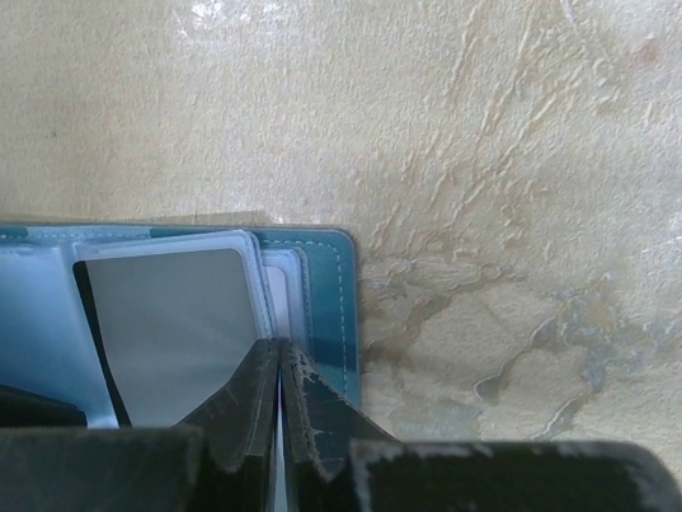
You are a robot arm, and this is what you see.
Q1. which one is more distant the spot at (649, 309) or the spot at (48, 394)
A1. The more distant is the spot at (48, 394).

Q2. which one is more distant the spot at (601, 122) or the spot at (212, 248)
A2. The more distant is the spot at (212, 248).

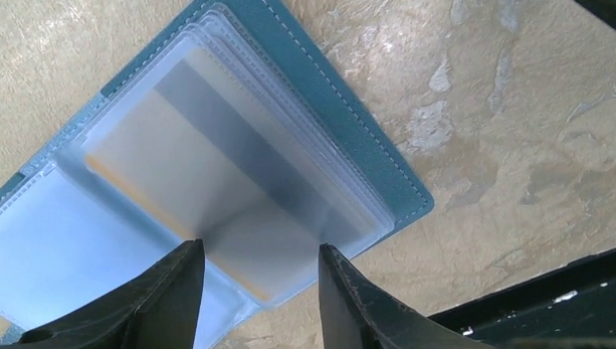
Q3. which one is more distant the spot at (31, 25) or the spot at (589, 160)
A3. The more distant is the spot at (589, 160).

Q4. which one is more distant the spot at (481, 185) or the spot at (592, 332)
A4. The more distant is the spot at (592, 332).

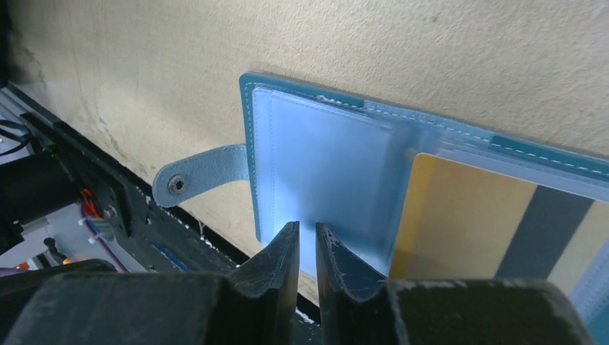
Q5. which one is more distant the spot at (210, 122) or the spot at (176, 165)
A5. The more distant is the spot at (210, 122).

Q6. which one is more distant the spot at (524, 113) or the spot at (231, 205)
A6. The more distant is the spot at (231, 205).

